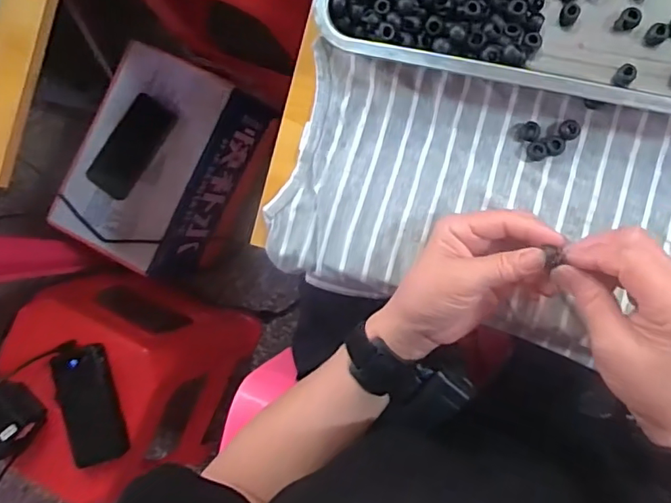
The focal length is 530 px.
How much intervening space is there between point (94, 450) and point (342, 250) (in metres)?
0.538

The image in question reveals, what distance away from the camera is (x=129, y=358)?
79.1cm

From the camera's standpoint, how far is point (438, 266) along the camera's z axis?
1.204 ft

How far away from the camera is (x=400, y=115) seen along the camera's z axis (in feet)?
1.386

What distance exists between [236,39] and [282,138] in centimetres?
56.6

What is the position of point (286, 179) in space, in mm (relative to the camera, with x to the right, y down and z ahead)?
(-41, -63, 453)

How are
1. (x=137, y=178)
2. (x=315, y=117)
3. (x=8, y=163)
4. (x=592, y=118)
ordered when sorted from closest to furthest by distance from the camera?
(x=592, y=118), (x=315, y=117), (x=8, y=163), (x=137, y=178)

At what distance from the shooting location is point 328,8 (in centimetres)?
39.4

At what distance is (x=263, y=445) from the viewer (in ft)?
1.341

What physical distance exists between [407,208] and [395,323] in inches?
3.80

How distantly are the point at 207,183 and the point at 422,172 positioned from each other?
54.1cm

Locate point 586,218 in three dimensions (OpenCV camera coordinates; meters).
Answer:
(0.195, -0.026, 0.390)

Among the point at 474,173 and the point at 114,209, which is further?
the point at 114,209

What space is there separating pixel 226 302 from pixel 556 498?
2.453ft

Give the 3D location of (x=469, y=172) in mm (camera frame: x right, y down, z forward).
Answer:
(108, -64, 409)

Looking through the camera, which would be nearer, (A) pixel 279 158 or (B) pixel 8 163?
(A) pixel 279 158

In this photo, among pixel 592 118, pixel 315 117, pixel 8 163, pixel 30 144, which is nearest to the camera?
pixel 592 118

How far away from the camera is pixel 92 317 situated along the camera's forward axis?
790 millimetres

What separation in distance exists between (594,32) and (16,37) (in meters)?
0.563

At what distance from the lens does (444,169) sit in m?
0.414

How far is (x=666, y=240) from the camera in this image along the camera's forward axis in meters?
0.378

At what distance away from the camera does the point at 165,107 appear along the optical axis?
0.840 meters

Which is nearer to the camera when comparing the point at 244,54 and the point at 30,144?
the point at 244,54
